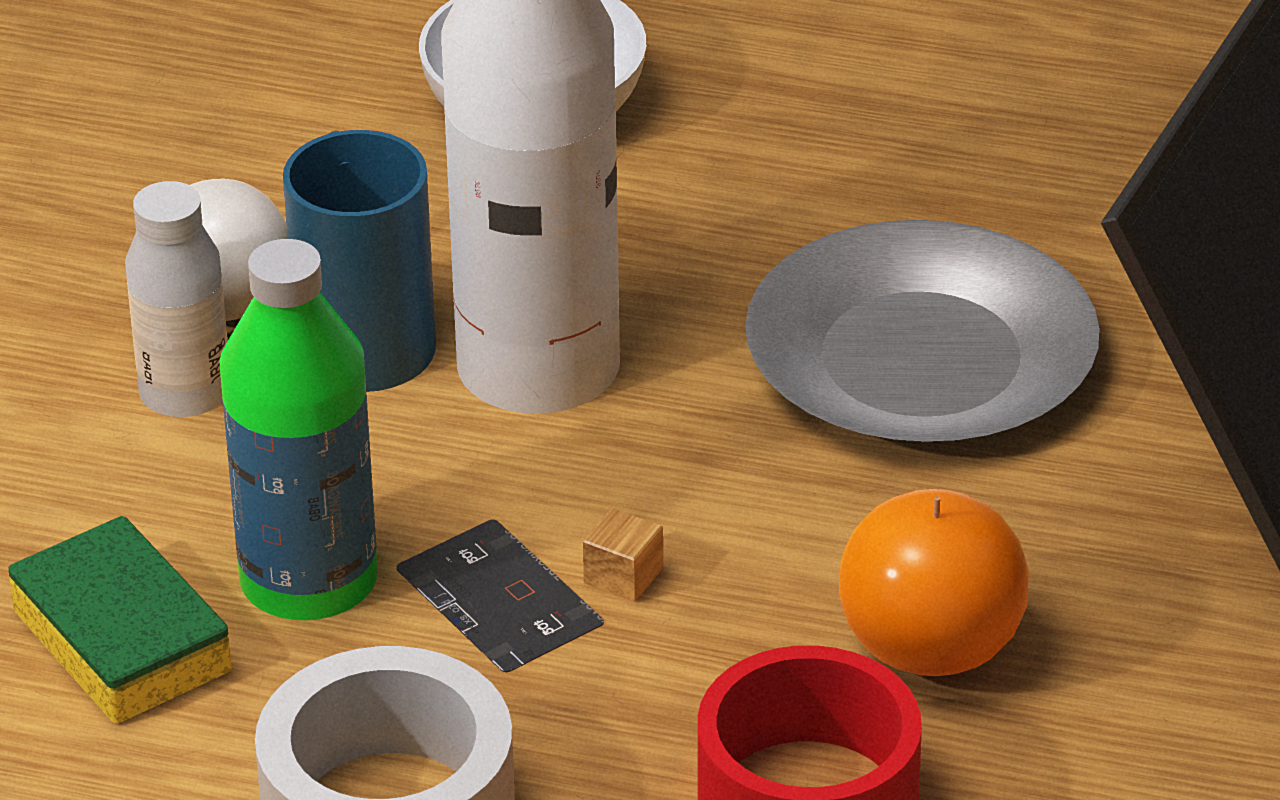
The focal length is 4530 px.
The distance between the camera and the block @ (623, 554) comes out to 1.96 meters.
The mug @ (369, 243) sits 2.04 meters from the camera.
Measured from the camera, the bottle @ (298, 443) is 1.91 meters away.
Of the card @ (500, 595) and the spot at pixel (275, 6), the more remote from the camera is the spot at pixel (275, 6).
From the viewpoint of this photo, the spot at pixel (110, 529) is 1.98 meters away.
